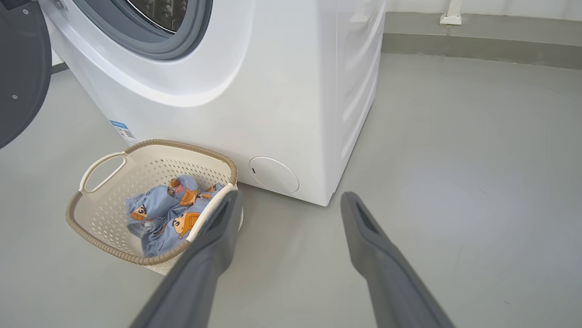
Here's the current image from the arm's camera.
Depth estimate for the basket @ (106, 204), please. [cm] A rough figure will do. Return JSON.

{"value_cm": 50}

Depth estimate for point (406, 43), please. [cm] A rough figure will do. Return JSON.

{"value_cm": 96}

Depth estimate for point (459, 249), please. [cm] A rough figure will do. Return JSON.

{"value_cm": 44}

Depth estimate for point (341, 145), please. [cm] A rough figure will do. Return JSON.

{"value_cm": 49}

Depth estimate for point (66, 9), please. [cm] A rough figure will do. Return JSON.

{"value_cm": 44}

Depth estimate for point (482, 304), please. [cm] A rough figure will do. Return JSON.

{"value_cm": 37}

